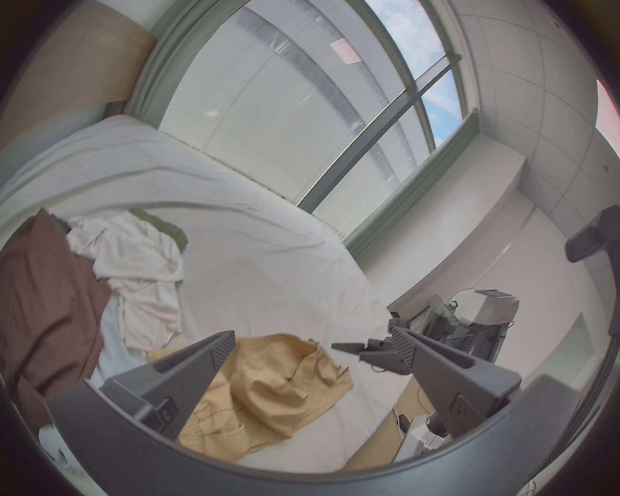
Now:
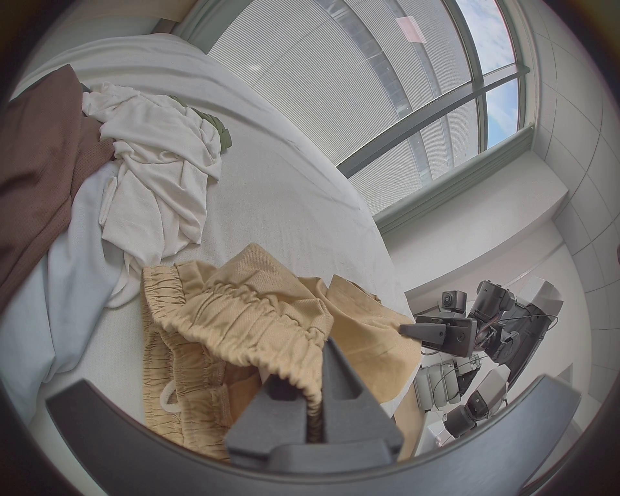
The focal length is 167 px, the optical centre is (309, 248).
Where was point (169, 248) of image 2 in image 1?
[164, 340]
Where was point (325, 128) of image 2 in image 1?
[279, 173]
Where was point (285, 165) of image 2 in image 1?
[239, 235]
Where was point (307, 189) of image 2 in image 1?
[262, 250]
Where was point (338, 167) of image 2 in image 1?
[302, 202]
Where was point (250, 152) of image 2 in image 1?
[205, 238]
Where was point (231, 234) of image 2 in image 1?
[200, 318]
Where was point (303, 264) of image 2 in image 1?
[261, 324]
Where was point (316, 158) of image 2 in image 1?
[273, 208]
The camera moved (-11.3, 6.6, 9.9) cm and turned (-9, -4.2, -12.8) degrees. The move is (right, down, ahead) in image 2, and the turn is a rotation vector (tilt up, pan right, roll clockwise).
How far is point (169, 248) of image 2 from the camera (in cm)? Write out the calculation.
Match in image 1: (164, 340)
Lens distortion: too large to triangulate
Depth ≈ 14.1 cm
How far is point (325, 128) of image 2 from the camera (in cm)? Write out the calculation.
Match in image 1: (279, 173)
Lens distortion: too large to triangulate
Depth ≈ 109.0 cm
